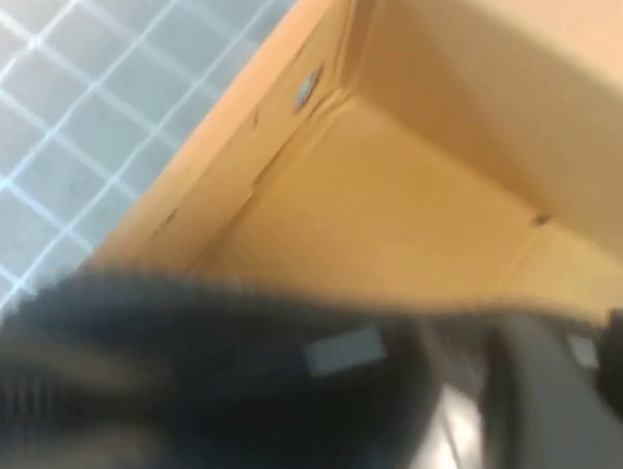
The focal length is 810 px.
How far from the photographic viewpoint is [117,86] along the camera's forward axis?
47.5 centimetres

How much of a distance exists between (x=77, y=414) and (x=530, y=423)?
0.345 ft

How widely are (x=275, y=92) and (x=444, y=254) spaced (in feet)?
0.449

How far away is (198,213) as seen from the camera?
391mm

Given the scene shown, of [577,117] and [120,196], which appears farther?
[120,196]

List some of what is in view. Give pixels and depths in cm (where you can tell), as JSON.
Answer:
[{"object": "box", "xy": [471, 61], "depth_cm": 39.5}, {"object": "shoe", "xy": [215, 384]}]

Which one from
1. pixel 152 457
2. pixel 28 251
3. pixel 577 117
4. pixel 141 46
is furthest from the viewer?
pixel 141 46

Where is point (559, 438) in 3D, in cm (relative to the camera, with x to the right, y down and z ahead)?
(2.5, 2.1, 8.6)

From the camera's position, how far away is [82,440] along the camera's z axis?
169mm

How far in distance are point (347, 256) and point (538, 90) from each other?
132 millimetres

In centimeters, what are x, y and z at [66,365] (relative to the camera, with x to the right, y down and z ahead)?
(-5.1, 2.8, 16.8)

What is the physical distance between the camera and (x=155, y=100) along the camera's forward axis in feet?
1.555

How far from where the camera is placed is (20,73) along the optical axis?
1.557 ft

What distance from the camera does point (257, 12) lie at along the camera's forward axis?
495 mm

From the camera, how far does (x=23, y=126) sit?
0.464 meters

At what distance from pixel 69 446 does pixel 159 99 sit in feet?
1.097

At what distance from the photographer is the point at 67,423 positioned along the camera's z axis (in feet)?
0.548

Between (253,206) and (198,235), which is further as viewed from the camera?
(253,206)
